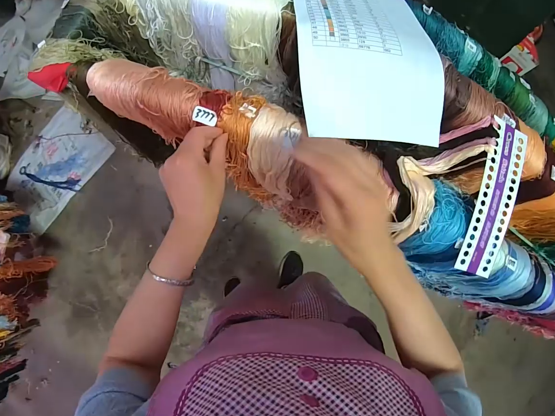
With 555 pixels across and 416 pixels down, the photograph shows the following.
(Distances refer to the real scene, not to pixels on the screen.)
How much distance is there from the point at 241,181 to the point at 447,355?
17.74 inches

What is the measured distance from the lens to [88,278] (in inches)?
49.73

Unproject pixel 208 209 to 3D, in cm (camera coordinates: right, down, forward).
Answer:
(-8.0, 0.2, 34.4)

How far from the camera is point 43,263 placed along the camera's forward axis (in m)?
0.920

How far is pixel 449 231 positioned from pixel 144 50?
0.609 m

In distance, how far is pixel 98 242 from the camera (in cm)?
123.6

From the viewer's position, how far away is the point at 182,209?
0.331 metres

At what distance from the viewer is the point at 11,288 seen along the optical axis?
74.0 cm

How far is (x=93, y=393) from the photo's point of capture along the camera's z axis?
0.226 m

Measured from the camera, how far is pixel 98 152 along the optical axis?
4.367 ft

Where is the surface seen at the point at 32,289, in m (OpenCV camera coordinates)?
(-0.968, 0.322, 0.861)

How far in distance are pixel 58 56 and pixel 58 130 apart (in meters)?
1.319

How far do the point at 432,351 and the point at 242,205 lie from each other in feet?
3.536

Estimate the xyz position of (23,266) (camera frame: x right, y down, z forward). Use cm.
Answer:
(-97.1, 21.8, 82.9)

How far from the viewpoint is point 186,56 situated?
1.642ft

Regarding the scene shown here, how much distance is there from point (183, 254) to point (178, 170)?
100 mm

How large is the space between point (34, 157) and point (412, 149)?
1768mm

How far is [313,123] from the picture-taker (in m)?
0.364
